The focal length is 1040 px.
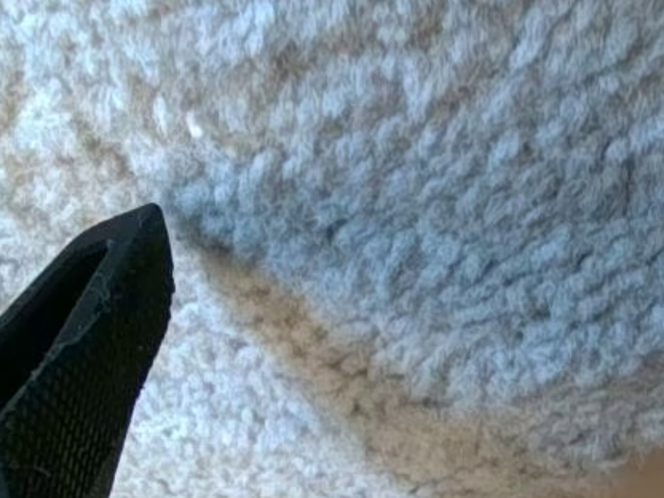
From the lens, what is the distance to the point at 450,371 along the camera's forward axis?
155 mm

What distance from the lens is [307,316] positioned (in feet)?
0.510

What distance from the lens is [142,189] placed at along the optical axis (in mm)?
145

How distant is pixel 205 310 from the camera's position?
0.162m

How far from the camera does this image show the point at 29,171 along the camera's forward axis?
0.149 m
